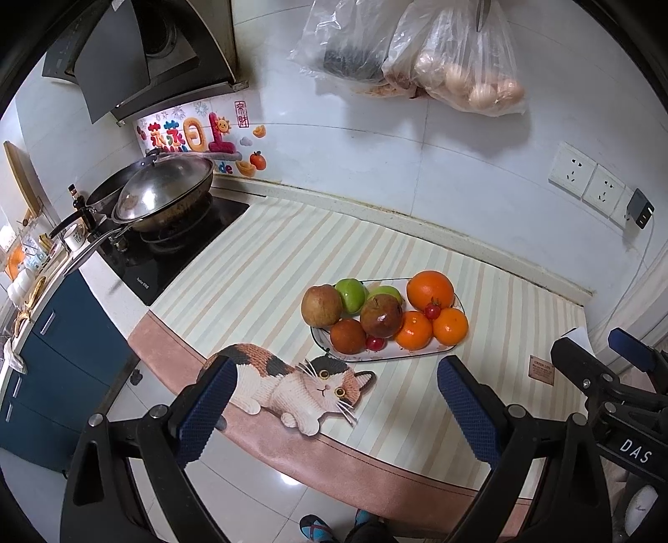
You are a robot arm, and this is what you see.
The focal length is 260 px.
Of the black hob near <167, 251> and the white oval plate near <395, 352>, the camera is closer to the white oval plate.
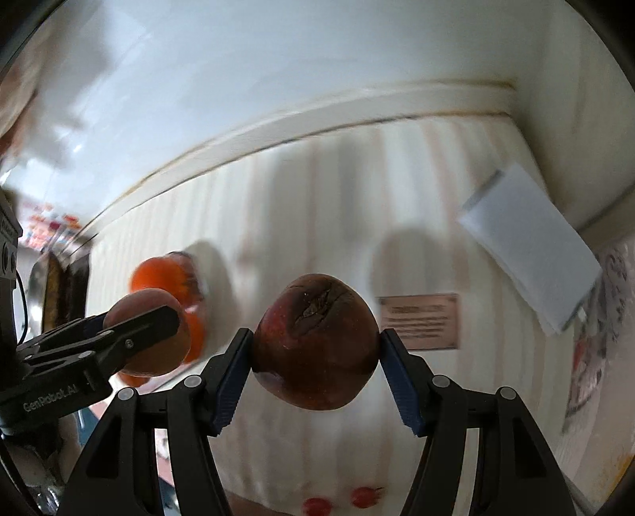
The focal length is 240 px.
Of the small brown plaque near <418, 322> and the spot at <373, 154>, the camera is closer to the small brown plaque near <418, 322>.
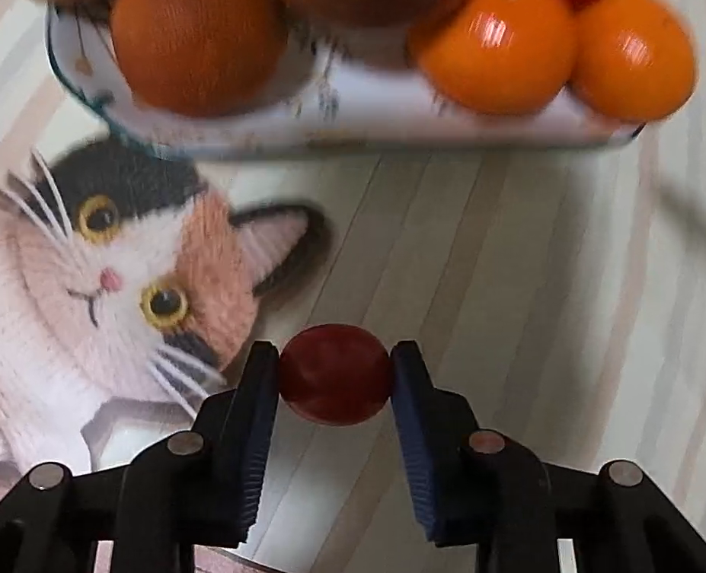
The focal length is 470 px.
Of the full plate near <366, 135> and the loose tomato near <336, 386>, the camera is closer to the loose tomato.
